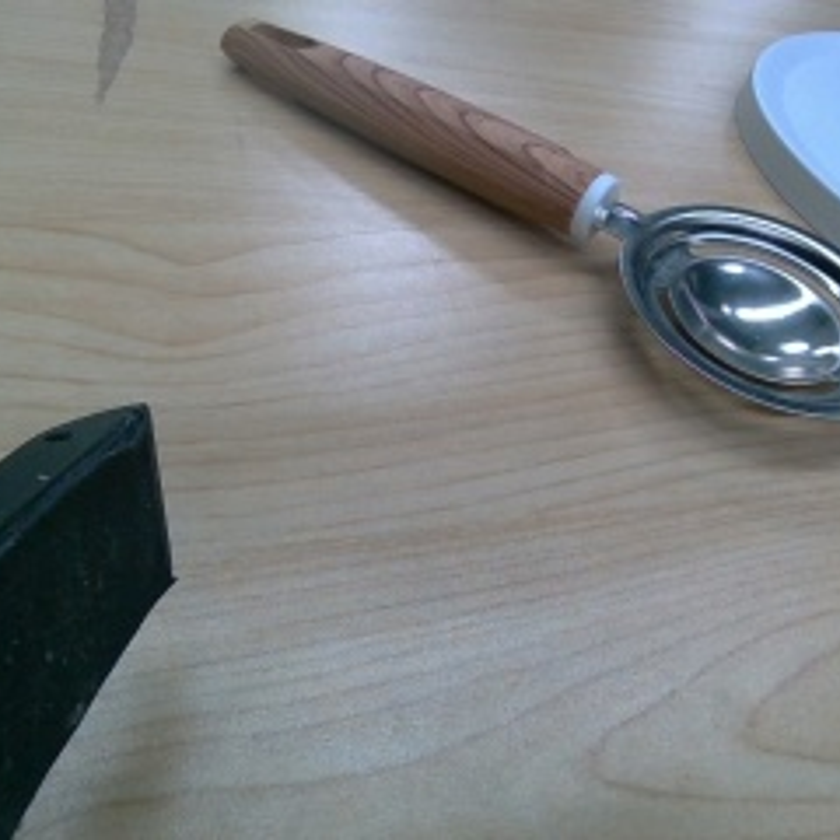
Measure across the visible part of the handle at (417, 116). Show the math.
Actual size ~ 2.0 cm
Edge pixels: (398, 156), (433, 87)
Size in pixels = sqrt((433 - 398)**2 + (156 - 87)**2) = 77 px
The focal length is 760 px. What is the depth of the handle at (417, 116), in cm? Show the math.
Depth = focal length * actual size / size in pixels = 760 * 2.0 / 77 = 19.7 cm
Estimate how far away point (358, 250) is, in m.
0.179
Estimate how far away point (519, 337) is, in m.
0.172
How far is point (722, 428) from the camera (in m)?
0.166
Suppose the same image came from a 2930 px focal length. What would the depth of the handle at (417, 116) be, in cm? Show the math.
Depth = focal length * actual size / size in pixels = 2930 * 2.0 / 77 = 76.1 cm
